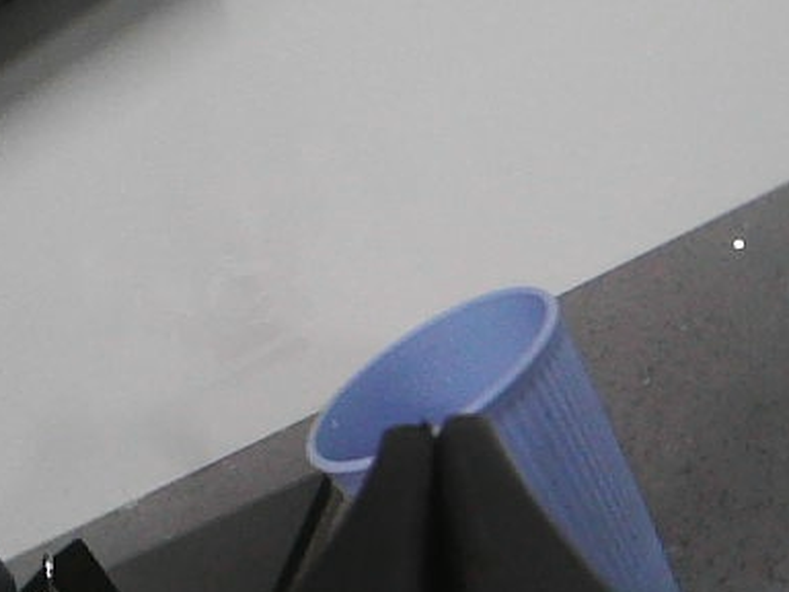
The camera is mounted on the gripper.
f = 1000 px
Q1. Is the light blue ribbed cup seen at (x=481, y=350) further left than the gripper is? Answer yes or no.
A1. no

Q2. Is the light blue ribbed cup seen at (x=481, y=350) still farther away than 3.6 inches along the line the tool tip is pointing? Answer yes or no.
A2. yes

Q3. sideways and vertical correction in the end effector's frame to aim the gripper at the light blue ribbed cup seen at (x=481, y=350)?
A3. 0.6 inches right, 3.0 inches down

